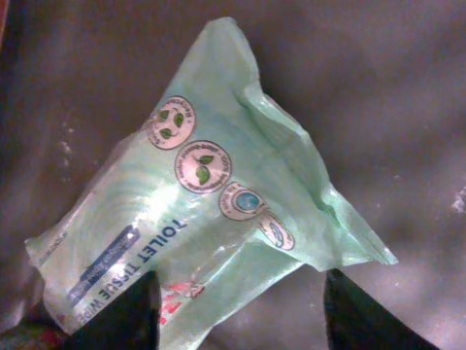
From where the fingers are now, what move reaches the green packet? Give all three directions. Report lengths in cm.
I'd say 0.8 cm left, 2.5 cm up and 0.5 cm forward.
